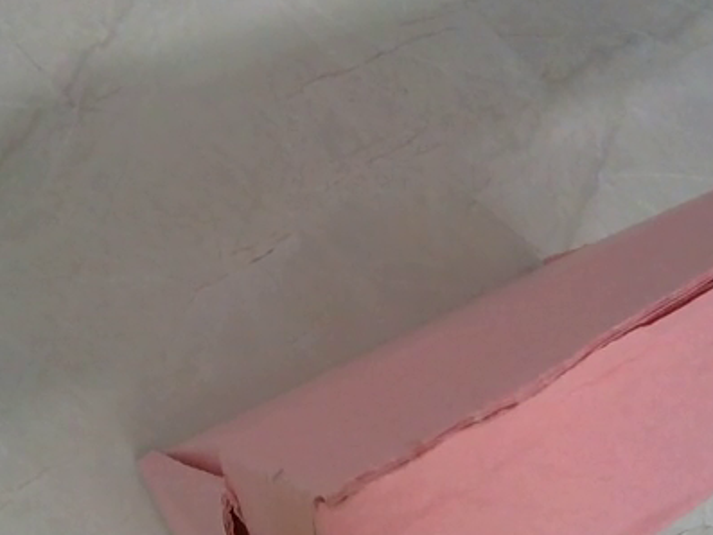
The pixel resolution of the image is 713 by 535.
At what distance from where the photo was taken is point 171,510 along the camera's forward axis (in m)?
0.178

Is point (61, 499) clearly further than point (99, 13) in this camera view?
No

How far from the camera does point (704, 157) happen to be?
30.3cm

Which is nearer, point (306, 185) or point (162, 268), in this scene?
point (162, 268)

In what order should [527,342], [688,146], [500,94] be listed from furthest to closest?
[688,146]
[500,94]
[527,342]

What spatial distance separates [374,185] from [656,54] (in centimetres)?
14.6

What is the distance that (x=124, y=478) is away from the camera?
0.187 meters

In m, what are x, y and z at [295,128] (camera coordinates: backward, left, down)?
(-0.233, 0.020, -0.045)

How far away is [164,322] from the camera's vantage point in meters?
0.201

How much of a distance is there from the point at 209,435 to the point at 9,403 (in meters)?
0.054

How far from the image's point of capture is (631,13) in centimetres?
30.4

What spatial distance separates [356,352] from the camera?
223mm

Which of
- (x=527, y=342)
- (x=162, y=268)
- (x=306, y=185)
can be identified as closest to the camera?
(x=527, y=342)

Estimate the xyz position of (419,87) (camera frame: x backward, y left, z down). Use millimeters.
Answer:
(-255, -21, -62)

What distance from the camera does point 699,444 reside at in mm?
135

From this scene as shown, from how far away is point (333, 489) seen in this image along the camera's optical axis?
75 mm

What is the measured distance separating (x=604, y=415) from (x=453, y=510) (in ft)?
0.114

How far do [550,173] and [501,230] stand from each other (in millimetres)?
33

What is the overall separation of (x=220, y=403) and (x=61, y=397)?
0.044 metres

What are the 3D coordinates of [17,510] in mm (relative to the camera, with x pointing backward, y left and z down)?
(-174, 90, 64)

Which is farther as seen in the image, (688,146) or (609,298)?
(688,146)

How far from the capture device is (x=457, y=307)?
9.49 inches

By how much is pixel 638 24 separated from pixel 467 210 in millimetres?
122
